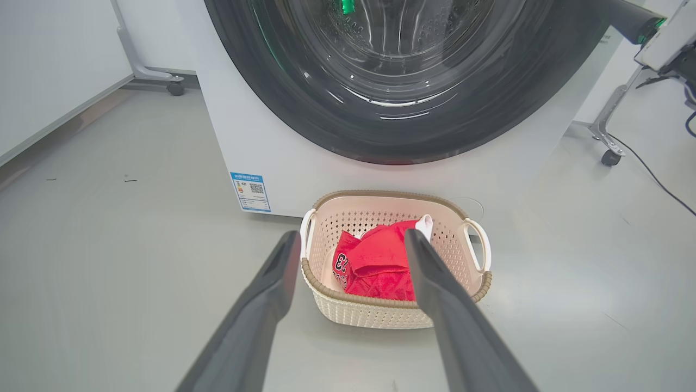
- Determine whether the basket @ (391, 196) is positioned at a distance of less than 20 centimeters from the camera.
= no
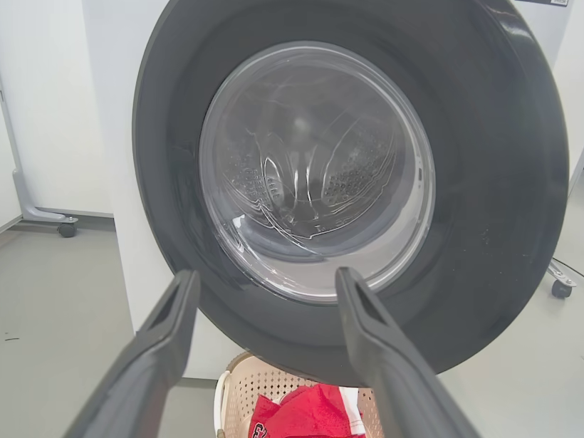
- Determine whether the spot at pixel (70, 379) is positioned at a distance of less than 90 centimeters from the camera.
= yes
